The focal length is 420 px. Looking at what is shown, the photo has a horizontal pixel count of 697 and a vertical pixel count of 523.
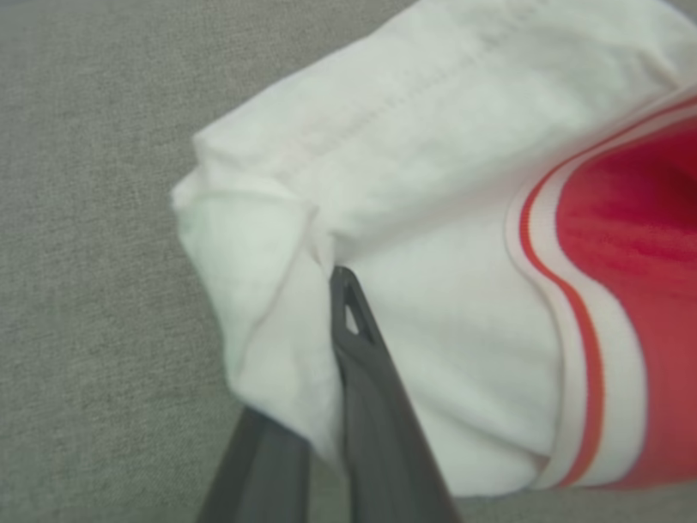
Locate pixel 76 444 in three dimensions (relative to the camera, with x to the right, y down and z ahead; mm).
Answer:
(-80, 54, 116)

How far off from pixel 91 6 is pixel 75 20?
0.012 m

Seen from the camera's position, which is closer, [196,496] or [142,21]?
[196,496]

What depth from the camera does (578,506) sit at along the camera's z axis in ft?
0.398

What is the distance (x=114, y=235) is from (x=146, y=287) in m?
0.024

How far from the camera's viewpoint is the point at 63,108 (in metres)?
0.159

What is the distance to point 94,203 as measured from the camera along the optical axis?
143 millimetres

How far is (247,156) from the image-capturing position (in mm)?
97

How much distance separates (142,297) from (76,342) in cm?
2.4

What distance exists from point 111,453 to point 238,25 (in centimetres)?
17.6

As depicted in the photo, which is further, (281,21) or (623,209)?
(281,21)

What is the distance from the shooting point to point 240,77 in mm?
167

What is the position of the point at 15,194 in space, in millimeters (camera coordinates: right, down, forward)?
(-124, -25, 143)

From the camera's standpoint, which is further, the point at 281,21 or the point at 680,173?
the point at 281,21

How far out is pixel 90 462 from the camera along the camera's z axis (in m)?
0.115

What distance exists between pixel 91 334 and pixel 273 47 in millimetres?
135

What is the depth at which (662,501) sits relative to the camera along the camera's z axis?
0.124 m

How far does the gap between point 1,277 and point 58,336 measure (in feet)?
0.106

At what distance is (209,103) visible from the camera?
0.530 ft

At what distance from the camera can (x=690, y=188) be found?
0.418ft

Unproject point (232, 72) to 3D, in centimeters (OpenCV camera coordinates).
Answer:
(-4.8, -7.9, 16.8)
